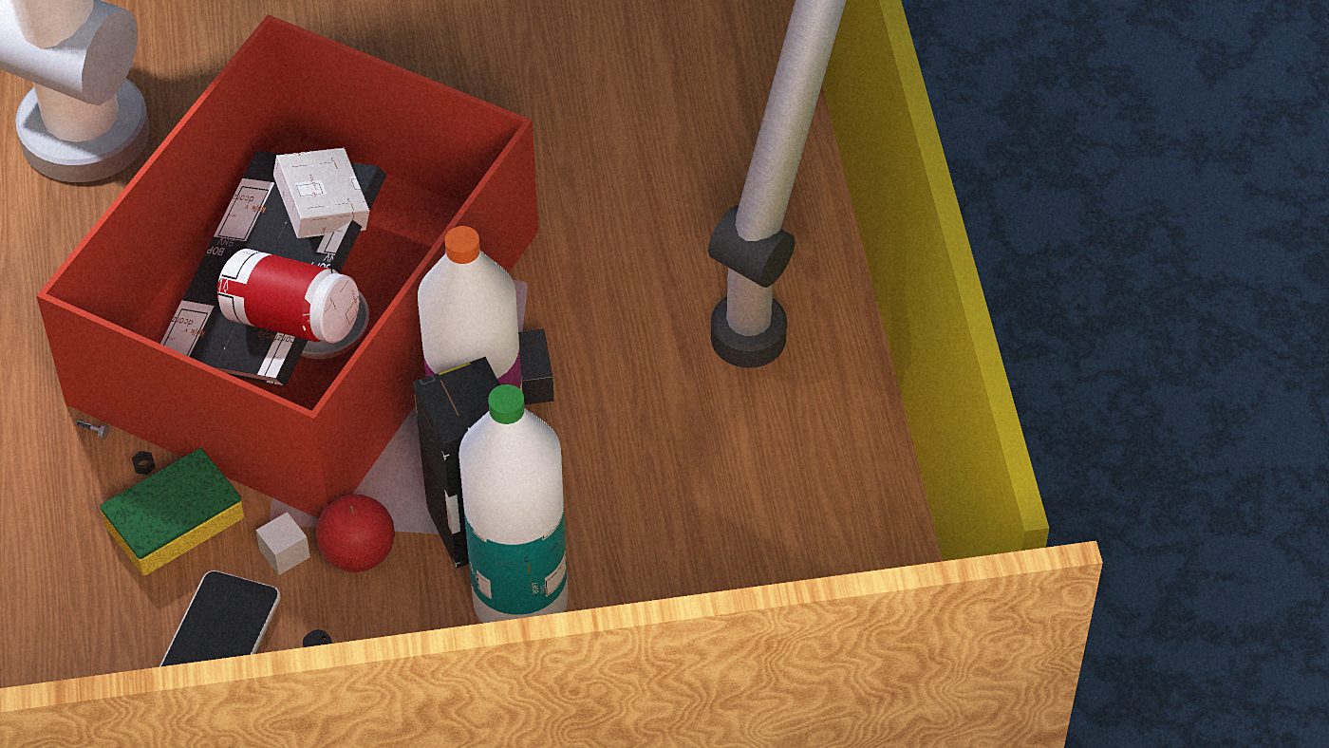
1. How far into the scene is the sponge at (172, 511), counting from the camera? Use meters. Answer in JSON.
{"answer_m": 2.83}
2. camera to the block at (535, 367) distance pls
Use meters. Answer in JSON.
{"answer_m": 2.92}
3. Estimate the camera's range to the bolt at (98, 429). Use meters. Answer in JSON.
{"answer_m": 2.92}
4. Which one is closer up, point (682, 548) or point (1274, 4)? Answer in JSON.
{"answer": "point (682, 548)"}
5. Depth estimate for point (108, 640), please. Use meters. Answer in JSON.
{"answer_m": 2.79}
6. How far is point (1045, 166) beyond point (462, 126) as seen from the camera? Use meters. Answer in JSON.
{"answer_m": 1.29}
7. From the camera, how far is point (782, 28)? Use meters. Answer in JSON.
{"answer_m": 3.24}
